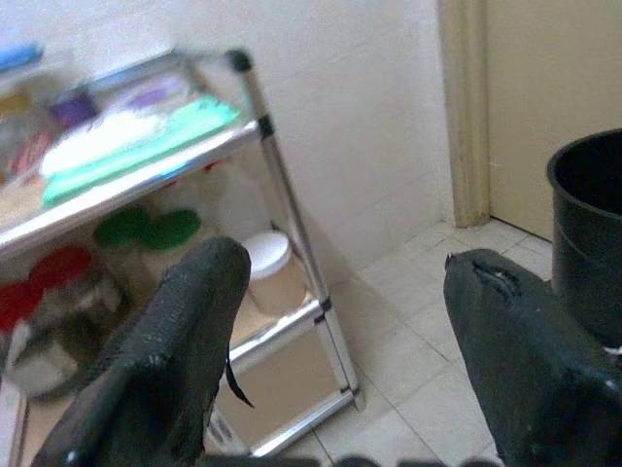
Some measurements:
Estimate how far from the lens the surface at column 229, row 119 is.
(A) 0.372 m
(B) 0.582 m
(B) 0.582 m

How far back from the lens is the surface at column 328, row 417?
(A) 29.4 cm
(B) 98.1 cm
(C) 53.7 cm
(B) 98.1 cm

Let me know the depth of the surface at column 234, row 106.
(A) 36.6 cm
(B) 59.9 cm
(B) 59.9 cm

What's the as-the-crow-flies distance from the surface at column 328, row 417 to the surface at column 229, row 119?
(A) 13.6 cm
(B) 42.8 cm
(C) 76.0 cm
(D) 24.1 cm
(C) 76.0 cm

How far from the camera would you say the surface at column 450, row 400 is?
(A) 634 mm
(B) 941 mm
(B) 941 mm

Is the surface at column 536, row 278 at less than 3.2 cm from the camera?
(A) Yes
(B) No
(B) No

